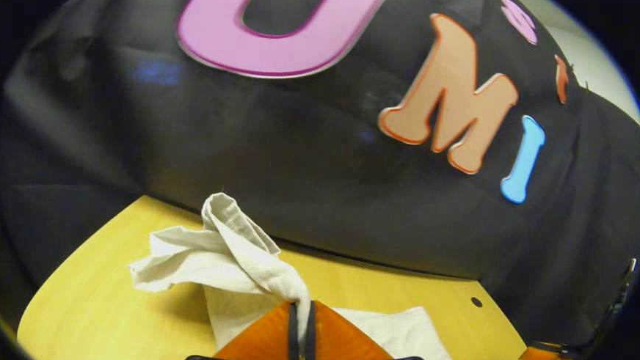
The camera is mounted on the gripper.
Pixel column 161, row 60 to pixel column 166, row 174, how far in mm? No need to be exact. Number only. 251
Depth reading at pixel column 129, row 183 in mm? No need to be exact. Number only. 401
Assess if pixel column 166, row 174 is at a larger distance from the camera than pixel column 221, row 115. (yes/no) Yes
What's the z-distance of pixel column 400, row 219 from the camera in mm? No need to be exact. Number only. 475
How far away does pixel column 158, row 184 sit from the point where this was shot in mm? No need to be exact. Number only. 407
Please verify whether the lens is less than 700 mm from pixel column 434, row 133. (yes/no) Yes
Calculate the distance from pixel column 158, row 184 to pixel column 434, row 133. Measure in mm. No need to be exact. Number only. 542
